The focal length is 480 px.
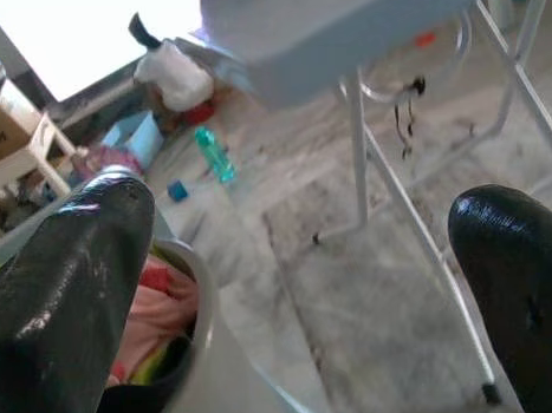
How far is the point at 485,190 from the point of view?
9.7cm

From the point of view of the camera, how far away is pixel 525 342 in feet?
0.27

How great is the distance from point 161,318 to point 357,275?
76.6cm

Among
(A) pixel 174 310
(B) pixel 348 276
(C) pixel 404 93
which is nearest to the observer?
(A) pixel 174 310

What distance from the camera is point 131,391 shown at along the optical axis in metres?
0.33

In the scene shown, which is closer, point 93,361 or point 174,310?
point 93,361

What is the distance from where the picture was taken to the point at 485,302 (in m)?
0.09

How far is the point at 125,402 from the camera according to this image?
331 mm

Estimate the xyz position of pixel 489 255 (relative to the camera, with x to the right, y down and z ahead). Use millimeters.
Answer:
(40, 9, 90)

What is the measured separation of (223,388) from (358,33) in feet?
0.97

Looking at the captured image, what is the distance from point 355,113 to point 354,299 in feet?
1.59

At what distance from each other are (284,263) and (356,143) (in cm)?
52.7

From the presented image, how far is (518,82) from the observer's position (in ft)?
2.88

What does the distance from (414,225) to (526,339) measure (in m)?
0.82

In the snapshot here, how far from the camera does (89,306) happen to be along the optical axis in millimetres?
70

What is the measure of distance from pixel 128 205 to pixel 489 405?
0.89 meters

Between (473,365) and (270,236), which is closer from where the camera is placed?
(473,365)

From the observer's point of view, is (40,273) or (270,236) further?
(270,236)

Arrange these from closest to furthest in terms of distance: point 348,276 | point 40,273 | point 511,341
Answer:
point 40,273
point 511,341
point 348,276

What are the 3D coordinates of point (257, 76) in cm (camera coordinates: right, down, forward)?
(-1.5, -10.3, 36.9)

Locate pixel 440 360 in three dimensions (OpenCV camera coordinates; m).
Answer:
(0.307, 0.288, 0.902)

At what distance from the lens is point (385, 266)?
1.10m

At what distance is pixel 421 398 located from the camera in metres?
0.87
